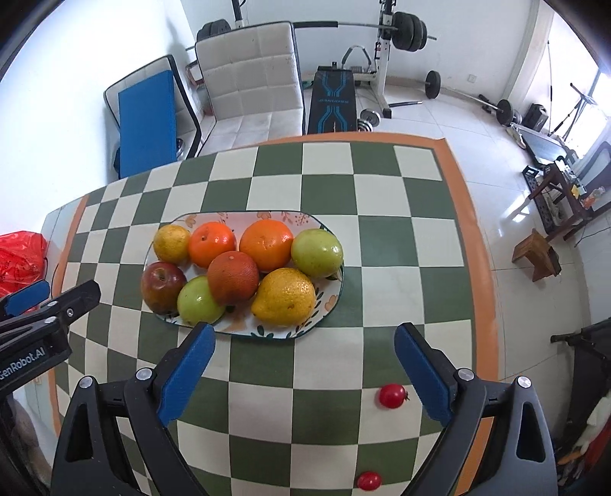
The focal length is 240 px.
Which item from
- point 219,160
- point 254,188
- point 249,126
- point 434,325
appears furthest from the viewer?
point 249,126

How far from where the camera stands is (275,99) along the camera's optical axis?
0.812m

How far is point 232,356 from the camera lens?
0.857 feet

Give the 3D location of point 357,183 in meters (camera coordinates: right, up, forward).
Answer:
(0.081, 0.113, 0.334)

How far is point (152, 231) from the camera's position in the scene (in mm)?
338

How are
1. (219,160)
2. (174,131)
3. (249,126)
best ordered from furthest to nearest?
(249,126), (174,131), (219,160)

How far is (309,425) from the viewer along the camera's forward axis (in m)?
0.225

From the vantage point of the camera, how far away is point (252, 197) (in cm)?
34.0

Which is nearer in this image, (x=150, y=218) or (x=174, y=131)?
(x=150, y=218)

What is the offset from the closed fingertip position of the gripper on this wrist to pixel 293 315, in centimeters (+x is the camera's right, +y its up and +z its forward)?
(-1.1, -1.7, 8.9)

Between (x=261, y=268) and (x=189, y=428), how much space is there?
24.3 cm

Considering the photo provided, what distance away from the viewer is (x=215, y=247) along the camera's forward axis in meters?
0.258

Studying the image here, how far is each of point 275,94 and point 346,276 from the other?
2.881 feet

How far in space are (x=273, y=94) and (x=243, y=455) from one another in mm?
1094

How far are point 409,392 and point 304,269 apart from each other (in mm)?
196

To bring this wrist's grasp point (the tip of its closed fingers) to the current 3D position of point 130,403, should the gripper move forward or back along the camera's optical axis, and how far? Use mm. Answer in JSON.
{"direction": "back", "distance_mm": 78}

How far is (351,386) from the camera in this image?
0.784ft

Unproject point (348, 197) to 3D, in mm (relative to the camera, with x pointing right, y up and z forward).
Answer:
(64, 88, 326)

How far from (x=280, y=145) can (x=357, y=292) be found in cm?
27.9

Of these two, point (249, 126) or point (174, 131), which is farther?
point (249, 126)

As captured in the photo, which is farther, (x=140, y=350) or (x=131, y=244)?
(x=131, y=244)

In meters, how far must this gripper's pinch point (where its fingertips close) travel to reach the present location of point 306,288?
0.097

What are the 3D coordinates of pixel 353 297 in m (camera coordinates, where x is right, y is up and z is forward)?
(0.060, -0.047, 0.276)

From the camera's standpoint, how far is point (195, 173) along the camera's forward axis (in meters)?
0.373

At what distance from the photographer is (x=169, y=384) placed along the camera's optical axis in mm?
67

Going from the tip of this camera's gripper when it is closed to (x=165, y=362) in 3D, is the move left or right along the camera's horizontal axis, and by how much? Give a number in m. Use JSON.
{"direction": "left", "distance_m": 0.057}

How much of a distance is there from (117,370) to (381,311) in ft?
1.343
